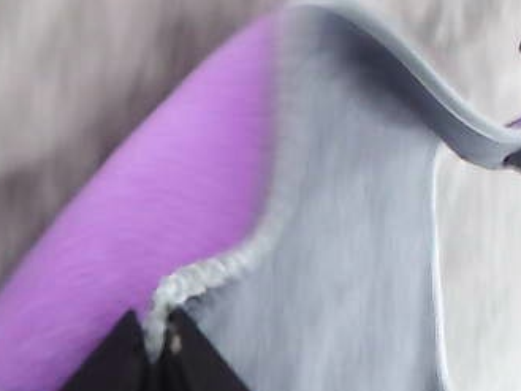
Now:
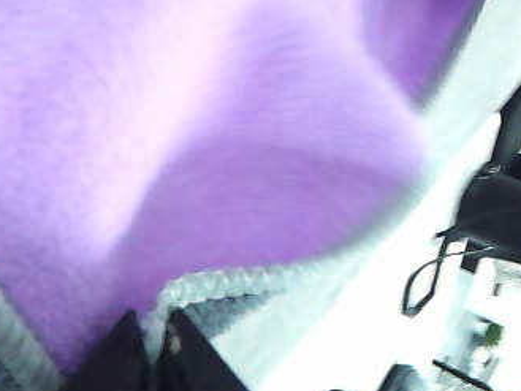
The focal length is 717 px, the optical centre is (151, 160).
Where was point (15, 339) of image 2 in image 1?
out of view
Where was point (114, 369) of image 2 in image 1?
on the gripper
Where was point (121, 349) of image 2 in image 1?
on the gripper
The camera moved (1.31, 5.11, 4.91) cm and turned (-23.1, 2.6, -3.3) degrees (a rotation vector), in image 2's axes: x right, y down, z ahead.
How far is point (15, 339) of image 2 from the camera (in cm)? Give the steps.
Match in image 1: out of view, so can't triangulate
Depth ≈ 10.8 cm
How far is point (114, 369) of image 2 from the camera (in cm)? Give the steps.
Match in image 1: it moves with the camera, so can't triangulate
Depth ≈ 10.0 cm
